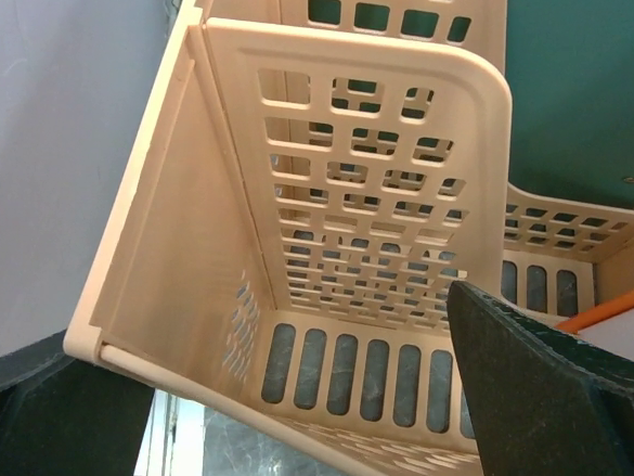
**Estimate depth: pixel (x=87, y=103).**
Maybe 0.340 m.

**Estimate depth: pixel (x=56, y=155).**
Maybe 0.300 m.

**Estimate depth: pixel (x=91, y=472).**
Maybe 0.094 m.

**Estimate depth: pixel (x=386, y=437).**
Maybe 0.327 m.

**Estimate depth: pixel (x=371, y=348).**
Maybe 0.351 m.

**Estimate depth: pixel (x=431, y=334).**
Maybe 0.350 m.

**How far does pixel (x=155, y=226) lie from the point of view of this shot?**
About 0.124 m.

